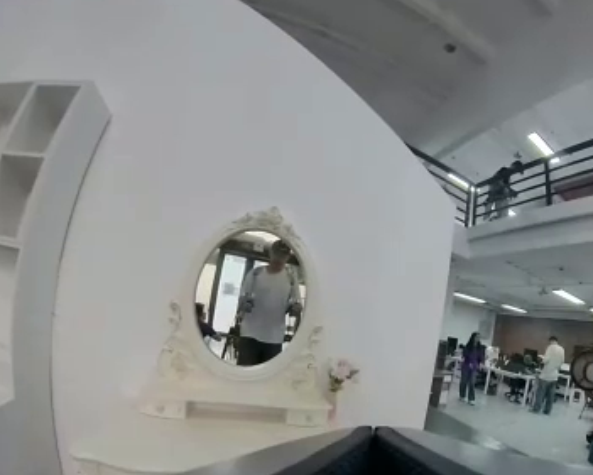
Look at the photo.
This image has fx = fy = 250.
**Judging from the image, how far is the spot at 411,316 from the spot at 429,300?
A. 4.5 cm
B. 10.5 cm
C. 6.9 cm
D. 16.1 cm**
D. 16.1 cm

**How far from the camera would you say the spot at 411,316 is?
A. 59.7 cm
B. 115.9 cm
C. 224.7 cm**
B. 115.9 cm

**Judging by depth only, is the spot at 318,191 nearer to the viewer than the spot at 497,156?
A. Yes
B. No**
A. Yes

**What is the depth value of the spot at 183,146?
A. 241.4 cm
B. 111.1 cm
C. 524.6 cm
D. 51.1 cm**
B. 111.1 cm

